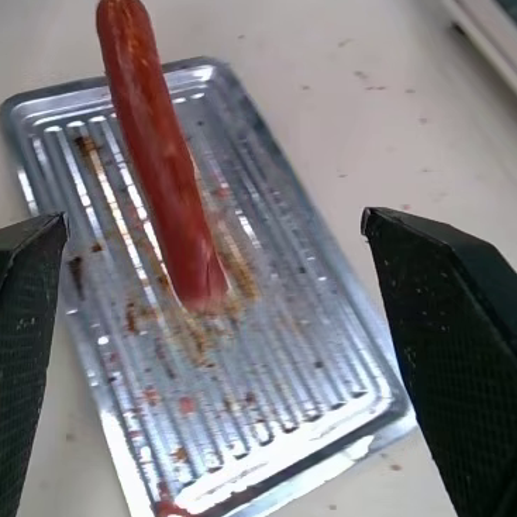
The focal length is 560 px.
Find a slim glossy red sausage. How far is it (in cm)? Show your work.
Pixel: (155, 162)
Edge pixels: (133, 160), (185, 144)
Apparent span = sqrt((185 - 133)^2 + (160 - 144)^2) = 54 px
True span ≈ 1.8 cm
Depth = focal length * true span / apparent span = 560 * 1.8 / 54 = 18.7 cm
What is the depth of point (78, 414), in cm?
23.1
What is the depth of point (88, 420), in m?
0.231
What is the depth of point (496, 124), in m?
0.373
